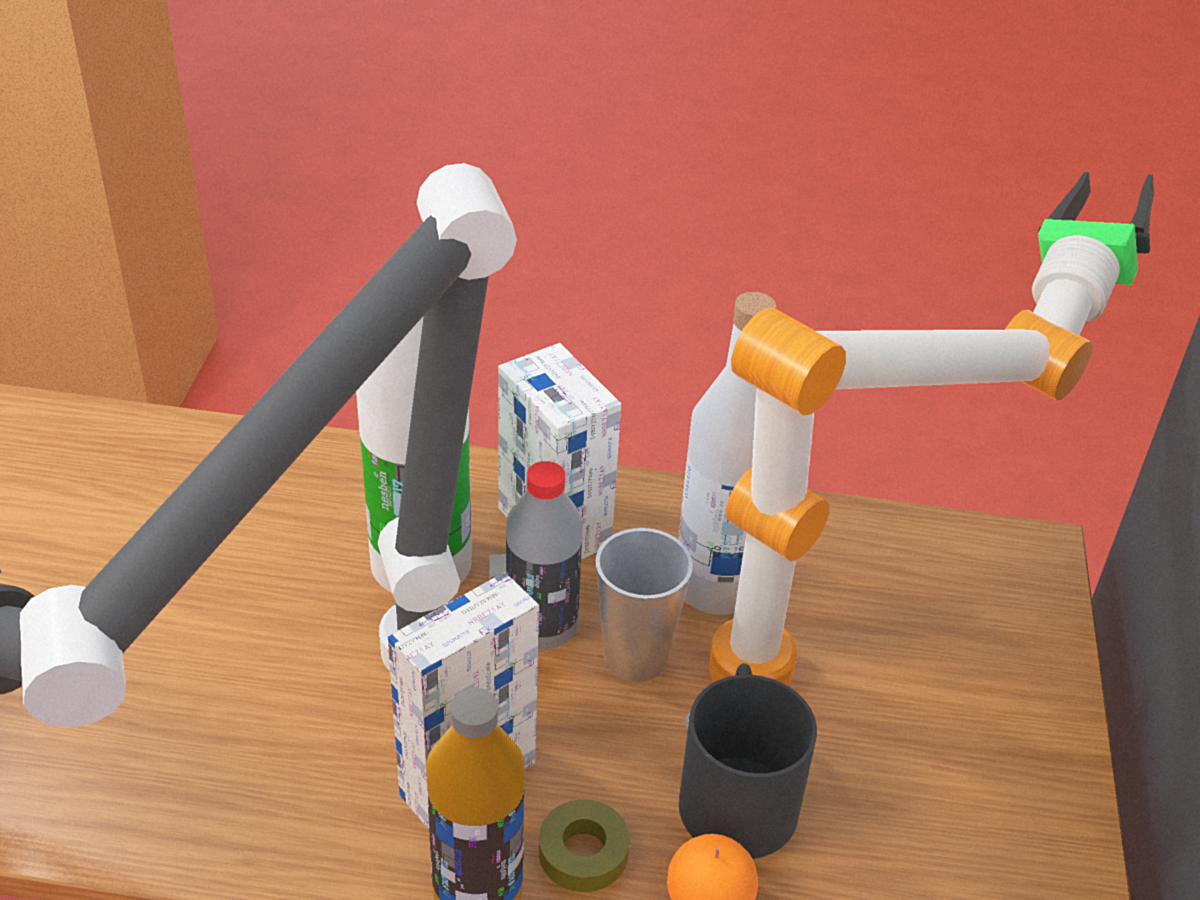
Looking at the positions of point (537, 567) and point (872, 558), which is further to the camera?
point (872, 558)

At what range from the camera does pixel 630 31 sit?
386.3 cm

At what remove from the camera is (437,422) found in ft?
3.513

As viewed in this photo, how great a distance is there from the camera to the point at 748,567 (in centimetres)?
115.8

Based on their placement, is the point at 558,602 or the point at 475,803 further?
the point at 558,602

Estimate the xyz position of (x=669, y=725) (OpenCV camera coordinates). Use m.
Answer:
(0.055, 0.219, 1.212)

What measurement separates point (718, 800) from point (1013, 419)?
1.853m

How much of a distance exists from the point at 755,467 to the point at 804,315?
195.0 centimetres

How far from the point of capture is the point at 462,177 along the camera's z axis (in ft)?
3.222

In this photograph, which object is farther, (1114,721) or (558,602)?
(1114,721)

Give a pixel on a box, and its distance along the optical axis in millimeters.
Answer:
(458, 660), 1030 millimeters

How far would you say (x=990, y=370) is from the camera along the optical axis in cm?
113.8

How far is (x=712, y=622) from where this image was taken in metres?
1.295

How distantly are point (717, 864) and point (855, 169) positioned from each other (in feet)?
8.461

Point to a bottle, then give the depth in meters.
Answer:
(547,551), 1.188 meters

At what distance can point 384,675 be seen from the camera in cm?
123.7

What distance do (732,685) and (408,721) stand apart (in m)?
0.240

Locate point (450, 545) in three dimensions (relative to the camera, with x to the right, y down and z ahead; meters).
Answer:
(-0.125, 0.080, 1.274)

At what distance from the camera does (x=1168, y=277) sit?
314.7 cm
